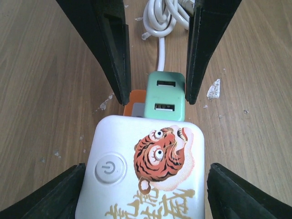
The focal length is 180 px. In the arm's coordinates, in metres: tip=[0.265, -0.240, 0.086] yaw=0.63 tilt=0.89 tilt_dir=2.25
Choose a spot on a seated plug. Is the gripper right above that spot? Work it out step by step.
Seated plug: pixel (164, 96)
Going straight down, the gripper lands at: (146, 175)
Offset right in the picture ≈ 0.012 m
Offset up in the picture ≈ 0.047 m
Picture right, in the arm's axes = (cos(yaw), sin(yaw)) = (cos(0.63), sin(0.63)) = (0.808, 0.589)
Picture up, in the arm's axes = (-sin(yaw), cos(yaw)) = (-0.589, 0.808)
Move = offset right × picture right + offset up × picture up = 0.012 × (0.808, 0.589) + 0.047 × (-0.589, 0.808) = (-0.018, 0.045) m
New position = tip + move = (0.265, -0.240) + (-0.018, 0.045) = (0.247, -0.195) m
Distance to move = √((-0.018)² + 0.045²) = 0.048 m
Lined up (within 0.02 m)? 0.048 ≥ 0.02, so no
